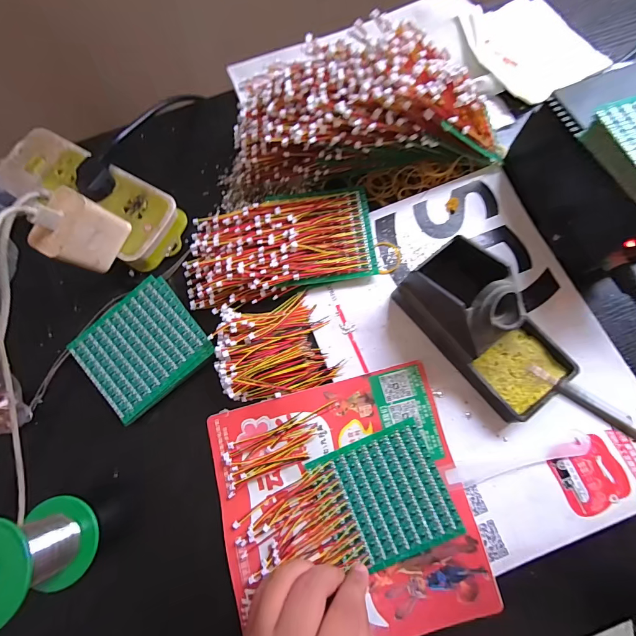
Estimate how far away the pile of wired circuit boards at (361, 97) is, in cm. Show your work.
Edge pixels: (223, 179), (493, 133)
True size ~ 25.2 cm
Apparent size = sqrt((493 - 223)**2 + (179 - 133)**2) = 274 px
Focal length ~ 350 px
Distance from the camera = focal length * true size / apparent size = 350 * 25.2 / 274 = 32.2 cm
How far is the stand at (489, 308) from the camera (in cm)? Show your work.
Edge pixels: (424, 261), (550, 399)
True size ~ 15.2 cm
Apparent size = sqrt((550 - 424)**2 + (399 - 261)**2) = 187 px
Distance from the camera = focal length * true size / apparent size = 350 * 15.2 / 187 = 28.4 cm
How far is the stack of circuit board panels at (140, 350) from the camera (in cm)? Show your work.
Edge pixels: (97, 389), (190, 313)
True size ~ 11.0 cm
Apparent size = sqrt((190 - 97)**2 + (389 - 313)**2) = 120 px
Distance from the camera = focal length * true size / apparent size = 350 * 11.0 / 120 = 32.1 cm
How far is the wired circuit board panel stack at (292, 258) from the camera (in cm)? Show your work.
Edge pixels: (184, 269), (371, 228)
True size ~ 18.2 cm
Apparent size = sqrt((371 - 184)**2 + (269 - 228)**2) = 191 px
Distance from the camera = focal length * true size / apparent size = 350 * 18.2 / 191 = 33.4 cm
